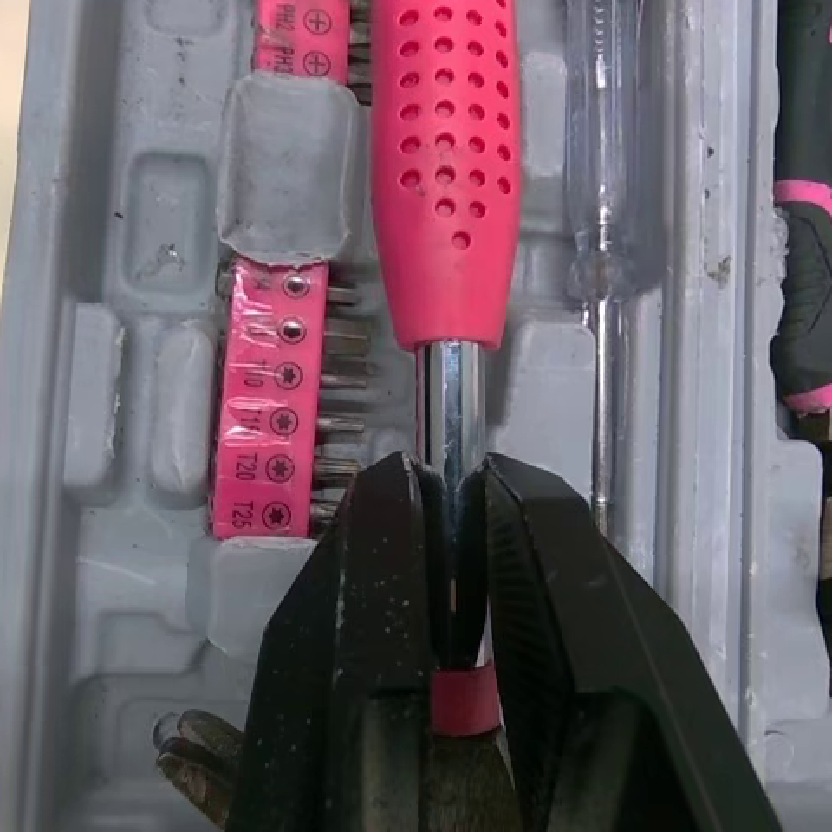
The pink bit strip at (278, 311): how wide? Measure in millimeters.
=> 15 mm
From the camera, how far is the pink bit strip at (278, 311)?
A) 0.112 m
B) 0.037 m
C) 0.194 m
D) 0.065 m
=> A
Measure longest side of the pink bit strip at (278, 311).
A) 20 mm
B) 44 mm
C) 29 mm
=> B
